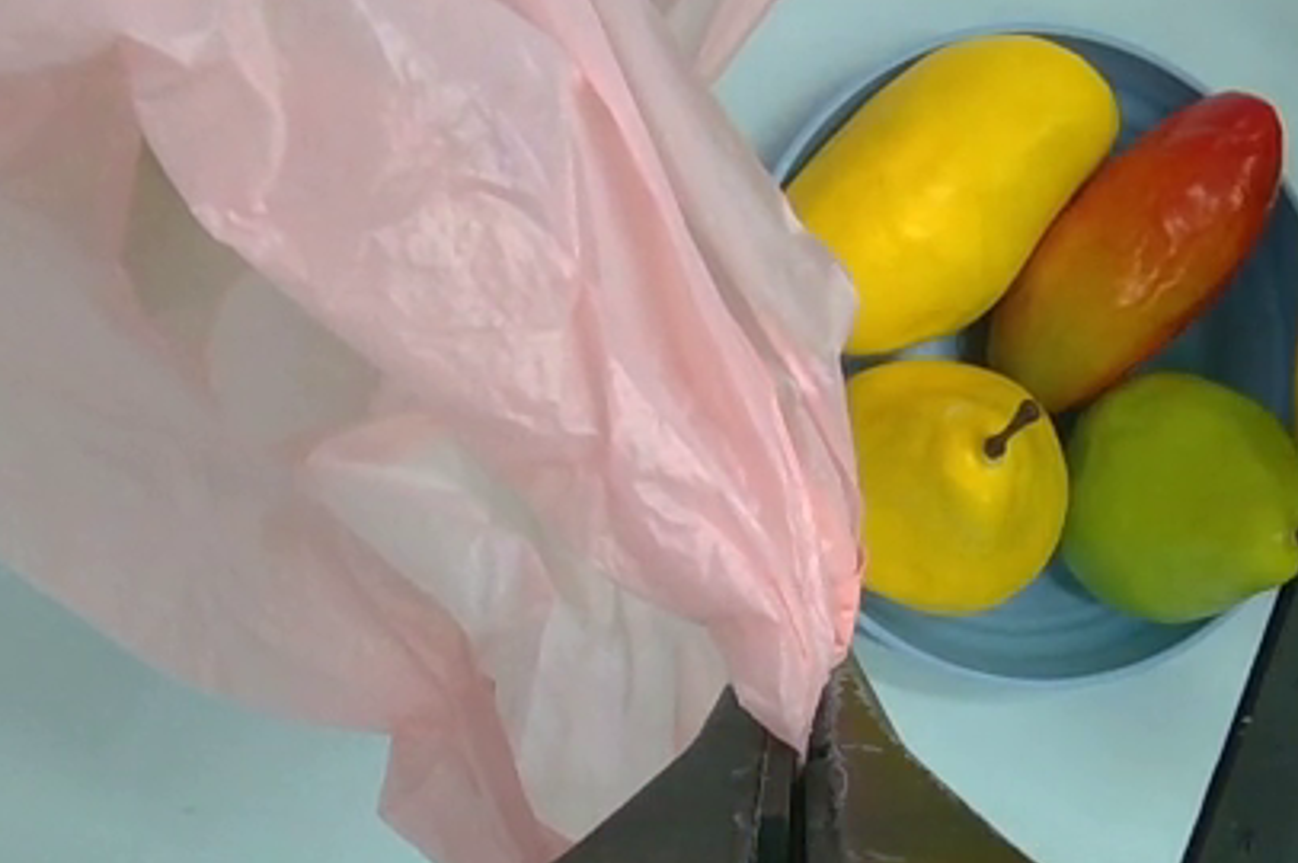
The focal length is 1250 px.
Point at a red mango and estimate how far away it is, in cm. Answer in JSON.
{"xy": [1146, 244], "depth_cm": 34.6}
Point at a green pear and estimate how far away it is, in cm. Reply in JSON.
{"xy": [1197, 513], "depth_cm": 32.9}
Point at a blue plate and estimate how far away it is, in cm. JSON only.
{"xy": [1053, 634], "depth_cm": 39.0}
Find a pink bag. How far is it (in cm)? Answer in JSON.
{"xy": [506, 378], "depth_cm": 12.9}
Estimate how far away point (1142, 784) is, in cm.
41.0
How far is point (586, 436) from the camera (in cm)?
12.6
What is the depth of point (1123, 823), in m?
0.41
